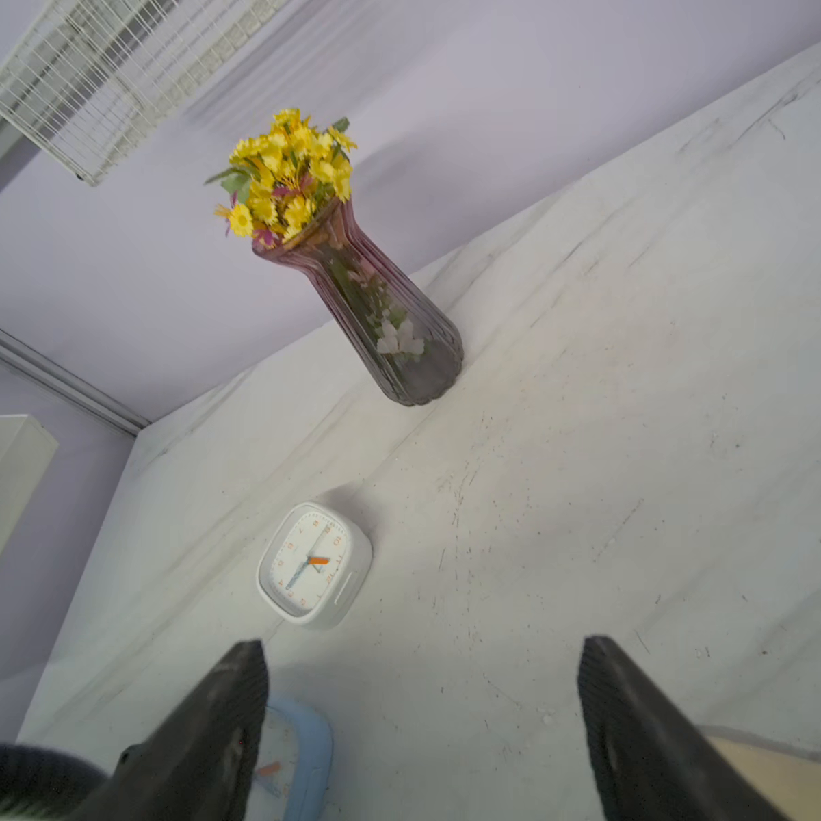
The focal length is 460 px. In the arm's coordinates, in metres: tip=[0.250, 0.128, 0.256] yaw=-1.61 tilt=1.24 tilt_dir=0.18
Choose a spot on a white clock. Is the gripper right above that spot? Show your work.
White clock: pixel (313, 566)
Spot straight below the gripper: (659, 765)
Error right in the image ~ -0.240 m
Error up in the image ~ 0.141 m
Image right, in the arm's axes = (cos(yaw), sin(yaw)) = (cos(-1.61), sin(-1.61)) = (-0.039, -0.999)
Image up, in the arm's axes = (-sin(yaw), cos(yaw)) = (0.999, -0.039)
Move = error right * image right + error up * image up = -0.240 * (-0.039, -0.999) + 0.141 * (0.999, -0.039) = (0.150, 0.234) m
Target = tip + move = (0.250, 0.128) + (0.150, 0.234) = (0.400, 0.362) m
Length of the move = sqrt(0.150**2 + 0.234**2) = 0.278 m
Lined up (within 0.02 m)? 0.278 >= 0.02, so no
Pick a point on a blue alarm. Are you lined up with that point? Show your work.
Blue alarm: pixel (295, 750)
Spot straight below the gripper: (659, 765)
Error right in the image ~ -0.232 m
Error up in the image ~ 0.013 m
Image right, in the arm's axes = (cos(yaw), sin(yaw)) = (cos(-1.61), sin(-1.61)) = (-0.039, -0.999)
Image up, in the arm's axes = (-sin(yaw), cos(yaw)) = (0.999, -0.039)
Move = error right * image right + error up * image up = -0.232 * (-0.039, -0.999) + 0.013 * (0.999, -0.039) = (0.022, 0.231) m
Target = tip + move = (0.250, 0.128) + (0.022, 0.231) = (0.272, 0.359) m
Length of the move = sqrt(0.022**2 + 0.231**2) = 0.232 m
Lined up (within 0.02 m)? 0.232 >= 0.02, so no
